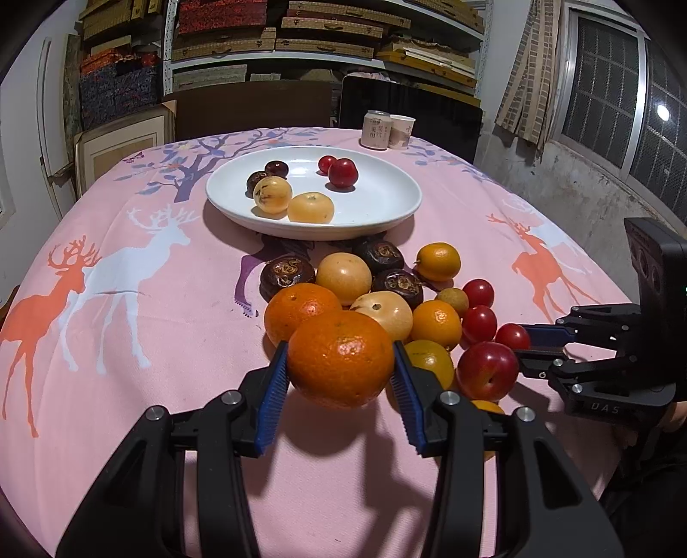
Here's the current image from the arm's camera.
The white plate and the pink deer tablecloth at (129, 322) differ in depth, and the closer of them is the pink deer tablecloth.
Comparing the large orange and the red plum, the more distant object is the red plum.
